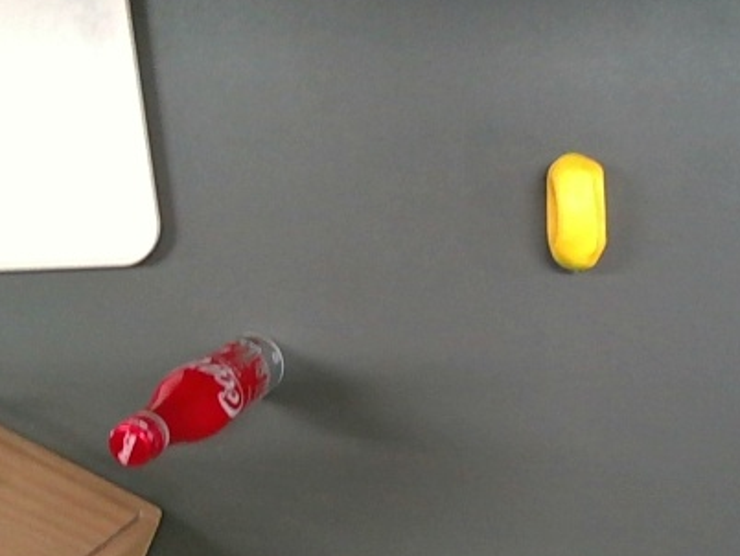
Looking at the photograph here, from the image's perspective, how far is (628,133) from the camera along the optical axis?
0.513 meters

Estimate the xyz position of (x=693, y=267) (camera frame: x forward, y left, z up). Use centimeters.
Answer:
(51.5, -24.5, 0.9)

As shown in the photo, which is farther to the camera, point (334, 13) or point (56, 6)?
point (56, 6)

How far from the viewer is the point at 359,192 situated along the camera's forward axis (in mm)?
565

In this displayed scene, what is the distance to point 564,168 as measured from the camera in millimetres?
490

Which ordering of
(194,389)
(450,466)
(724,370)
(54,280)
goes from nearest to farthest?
1. (194,389)
2. (724,370)
3. (450,466)
4. (54,280)

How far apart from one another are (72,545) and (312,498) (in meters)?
0.186

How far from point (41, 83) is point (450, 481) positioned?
0.456 m

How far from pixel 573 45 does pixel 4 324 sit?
0.524 m

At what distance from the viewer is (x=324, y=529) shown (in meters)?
0.616

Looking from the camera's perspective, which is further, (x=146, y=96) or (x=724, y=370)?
(x=146, y=96)

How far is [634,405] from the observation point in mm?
540

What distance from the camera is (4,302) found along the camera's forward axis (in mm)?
648

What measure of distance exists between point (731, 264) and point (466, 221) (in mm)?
204

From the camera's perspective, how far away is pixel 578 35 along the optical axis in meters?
0.512

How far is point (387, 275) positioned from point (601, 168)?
0.602 ft

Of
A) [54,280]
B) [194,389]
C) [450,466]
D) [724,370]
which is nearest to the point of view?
[194,389]

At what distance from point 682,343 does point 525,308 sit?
0.411 ft

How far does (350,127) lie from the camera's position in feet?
1.834

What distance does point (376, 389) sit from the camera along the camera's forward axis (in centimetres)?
58.6

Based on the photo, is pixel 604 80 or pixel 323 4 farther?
pixel 323 4

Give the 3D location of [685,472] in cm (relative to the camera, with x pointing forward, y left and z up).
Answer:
(53.8, -25.6, -15.7)

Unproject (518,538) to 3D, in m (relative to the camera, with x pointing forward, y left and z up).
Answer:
(0.578, -0.126, -0.222)
